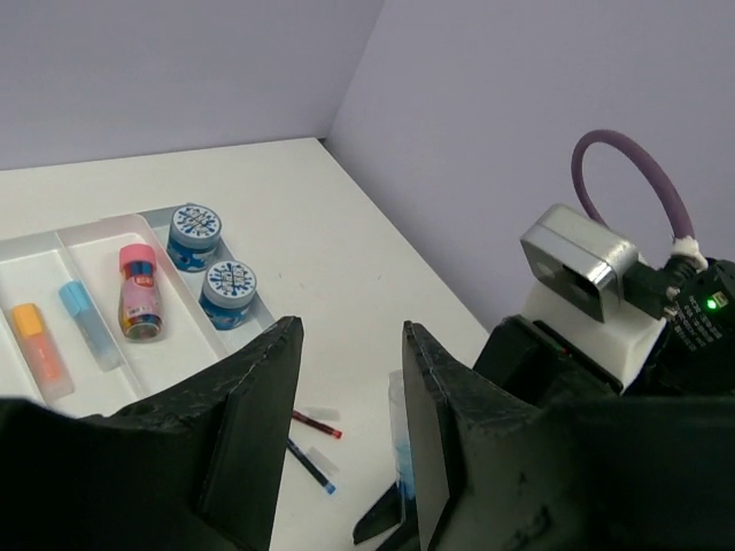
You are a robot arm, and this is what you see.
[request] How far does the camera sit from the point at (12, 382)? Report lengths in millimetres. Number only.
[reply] 452
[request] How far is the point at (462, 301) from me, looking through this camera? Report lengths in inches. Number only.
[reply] 34.8
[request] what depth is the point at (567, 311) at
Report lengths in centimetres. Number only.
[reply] 21.1
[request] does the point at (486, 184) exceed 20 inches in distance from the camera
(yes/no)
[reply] yes
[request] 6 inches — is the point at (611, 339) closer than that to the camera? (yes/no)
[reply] no
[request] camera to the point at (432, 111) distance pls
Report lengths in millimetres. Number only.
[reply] 806
